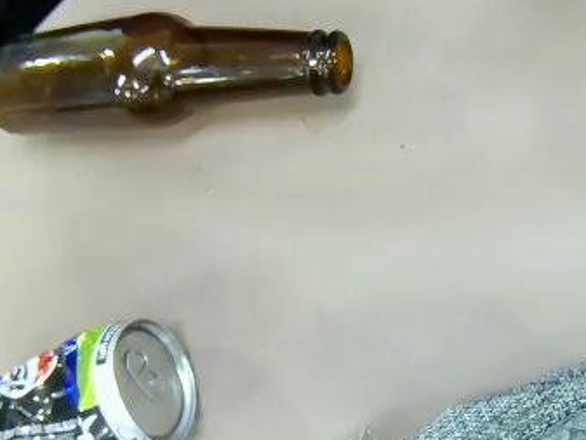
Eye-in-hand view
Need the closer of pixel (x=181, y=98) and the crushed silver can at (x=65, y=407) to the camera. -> The crushed silver can at (x=65, y=407) is closer.
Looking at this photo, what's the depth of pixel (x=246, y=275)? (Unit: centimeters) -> It's about 27.0 centimeters away.
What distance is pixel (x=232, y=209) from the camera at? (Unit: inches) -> I'd say 11.0 inches.
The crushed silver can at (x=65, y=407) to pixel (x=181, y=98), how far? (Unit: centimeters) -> About 13.7 centimeters.
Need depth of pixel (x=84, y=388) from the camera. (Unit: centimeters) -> It's roughly 22.9 centimeters from the lens.
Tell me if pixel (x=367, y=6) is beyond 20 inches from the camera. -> No.
